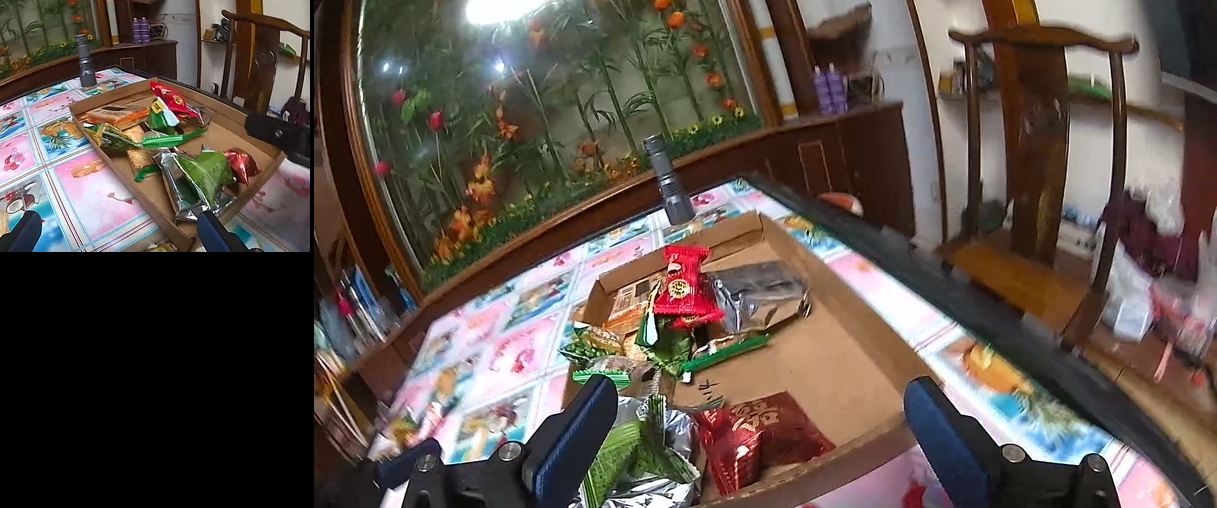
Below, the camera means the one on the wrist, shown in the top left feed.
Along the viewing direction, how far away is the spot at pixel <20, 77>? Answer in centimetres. Approximately 99.1 cm
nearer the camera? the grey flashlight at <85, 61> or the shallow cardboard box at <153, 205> The shallow cardboard box
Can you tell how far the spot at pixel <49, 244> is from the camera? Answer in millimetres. Approximately 139 mm
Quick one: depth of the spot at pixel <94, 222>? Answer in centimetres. Approximately 16.7 cm
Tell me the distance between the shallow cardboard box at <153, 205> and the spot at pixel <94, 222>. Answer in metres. Approximately 0.068 m
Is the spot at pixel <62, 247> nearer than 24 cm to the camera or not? Yes
